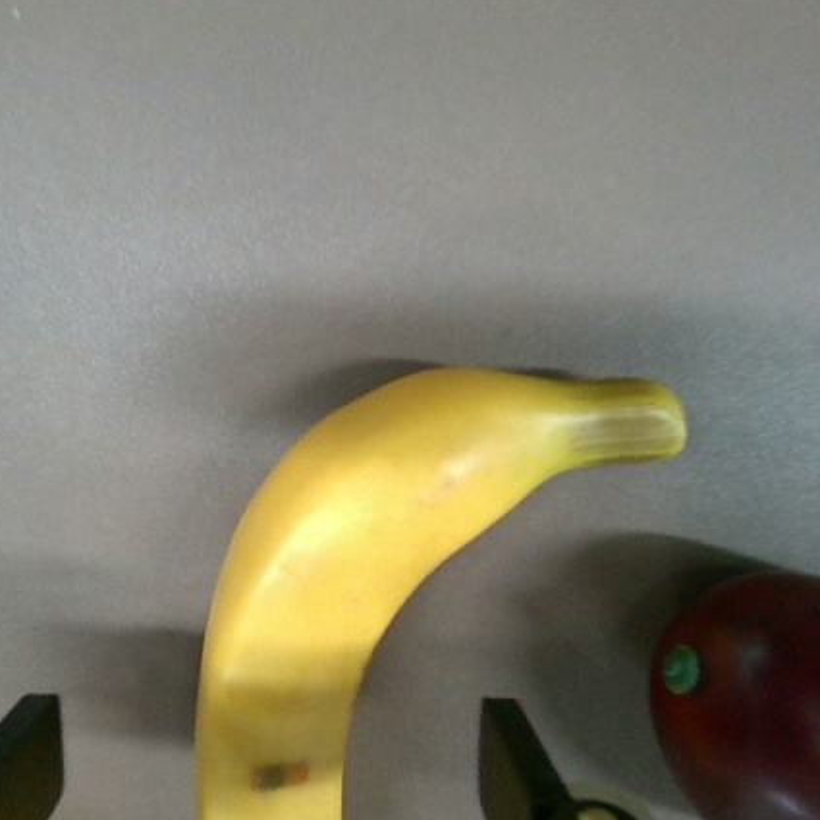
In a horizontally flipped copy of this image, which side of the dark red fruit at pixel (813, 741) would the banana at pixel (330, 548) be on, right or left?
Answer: right
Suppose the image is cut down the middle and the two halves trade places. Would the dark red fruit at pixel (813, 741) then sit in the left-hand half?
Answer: yes
